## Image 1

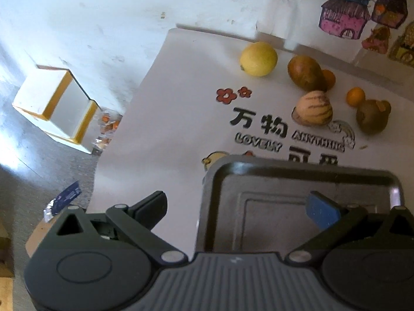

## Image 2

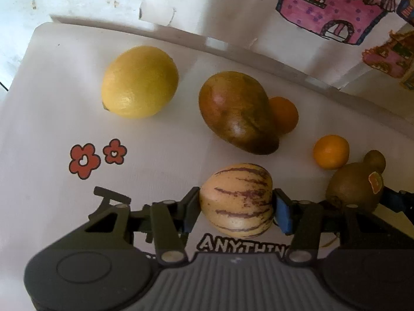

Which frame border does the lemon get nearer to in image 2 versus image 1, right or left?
left
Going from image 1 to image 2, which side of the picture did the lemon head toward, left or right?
left
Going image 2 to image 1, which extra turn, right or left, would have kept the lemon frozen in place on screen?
right
